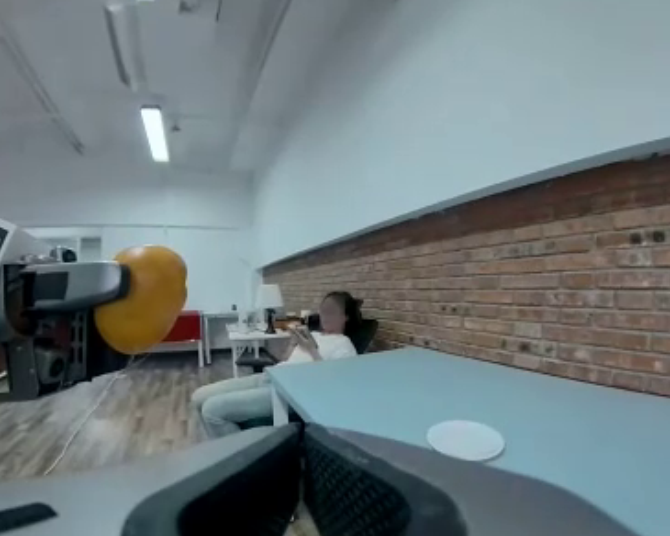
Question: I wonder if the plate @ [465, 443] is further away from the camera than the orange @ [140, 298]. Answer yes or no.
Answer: Yes.

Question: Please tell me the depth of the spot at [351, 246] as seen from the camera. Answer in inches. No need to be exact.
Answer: 80 in.

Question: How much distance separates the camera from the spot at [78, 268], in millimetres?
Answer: 138 mm.

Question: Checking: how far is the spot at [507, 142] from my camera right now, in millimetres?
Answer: 861 mm.

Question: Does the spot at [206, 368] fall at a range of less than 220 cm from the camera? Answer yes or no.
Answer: No.

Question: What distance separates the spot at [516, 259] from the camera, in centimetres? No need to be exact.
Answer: 97 cm.

